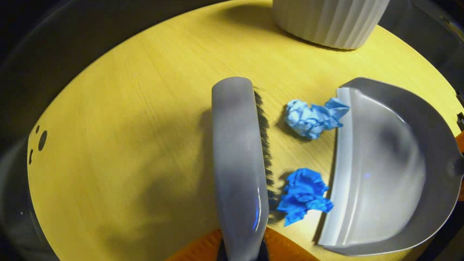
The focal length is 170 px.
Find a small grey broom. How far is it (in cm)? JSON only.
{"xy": [237, 156], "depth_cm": 11.2}
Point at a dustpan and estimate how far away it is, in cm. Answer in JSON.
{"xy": [381, 173], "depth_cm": 14.3}
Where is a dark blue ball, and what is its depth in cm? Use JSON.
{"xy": [301, 202], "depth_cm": 12.4}
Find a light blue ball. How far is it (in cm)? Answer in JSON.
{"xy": [312, 117], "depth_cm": 14.0}
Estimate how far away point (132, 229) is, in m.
0.138
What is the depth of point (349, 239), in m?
0.123
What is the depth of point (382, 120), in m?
0.163
